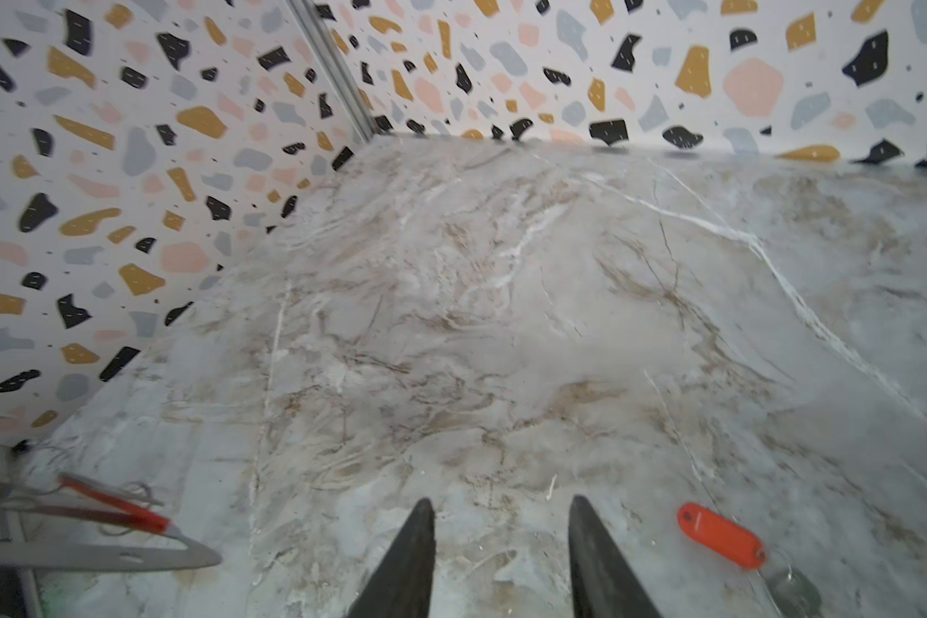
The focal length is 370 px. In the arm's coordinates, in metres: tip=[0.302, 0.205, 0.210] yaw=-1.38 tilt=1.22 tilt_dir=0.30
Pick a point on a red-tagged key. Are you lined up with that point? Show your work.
Red-tagged key: pixel (719, 534)
Going straight down, the gripper lands at: (585, 603)
Gap right in the image ≈ 0.089 m
Gap up in the image ≈ 0.029 m
Image right, in the arm's axes = (cos(yaw), sin(yaw)) = (cos(-1.38), sin(-1.38)) = (0.190, -0.982)
Image up, in the arm's axes = (-sin(yaw), cos(yaw)) = (0.982, 0.190)
Move = gap right * image right + gap up * image up = 0.089 * (0.190, -0.982) + 0.029 * (0.982, 0.190) = (0.045, -0.082) m
New position = tip + move = (0.302, 0.205) + (0.045, -0.082) = (0.347, 0.123) m
Distance to move = sqrt(0.045^2 + (-0.082)^2) = 0.094 m
Lined up (within 0.02 m)? 0.094 >= 0.02, so no
